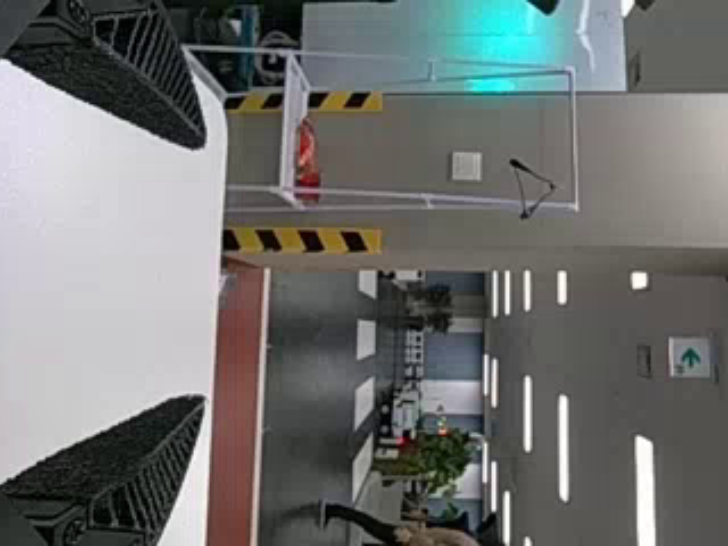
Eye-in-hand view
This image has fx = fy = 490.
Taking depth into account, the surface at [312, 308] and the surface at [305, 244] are 7.3 feet apart.
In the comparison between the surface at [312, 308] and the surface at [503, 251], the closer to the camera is the surface at [503, 251].
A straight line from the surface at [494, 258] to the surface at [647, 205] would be 2.3 feet long.
